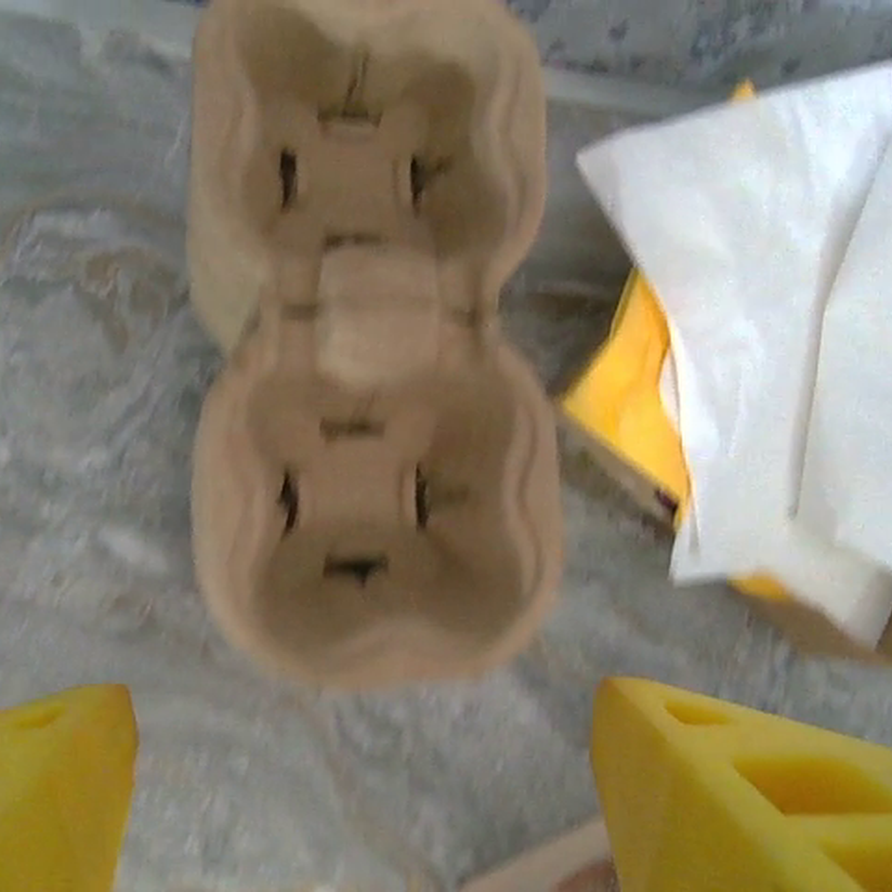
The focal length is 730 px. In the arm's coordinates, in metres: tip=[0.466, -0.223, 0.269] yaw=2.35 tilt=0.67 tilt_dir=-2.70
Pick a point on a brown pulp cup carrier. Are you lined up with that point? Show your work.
Brown pulp cup carrier: at (368, 372)
Spot straight below the gripper: (257, 649)
Error right in the picture ~ 0.031 m
Error up in the picture ~ 0.078 m
Picture right, in the arm's axes = (cos(yaw), sin(yaw)) = (cos(2.35), sin(2.35)) = (-0.703, 0.711)
Picture up, in the arm's axes = (-sin(yaw), cos(yaw)) = (-0.711, -0.703)
Move = error right * picture right + error up * picture up = 0.031 * (-0.703, 0.711) + 0.078 * (-0.711, -0.703) = (-0.077, -0.033) m
Target = tip + move = (0.466, -0.223) + (-0.077, -0.033) = (0.389, -0.256) m
Distance to move = sqrt((-0.077)**2 + (-0.033)**2) = 0.084 m
Lined up (within 0.02 m)? 0.084 >= 0.02, so no
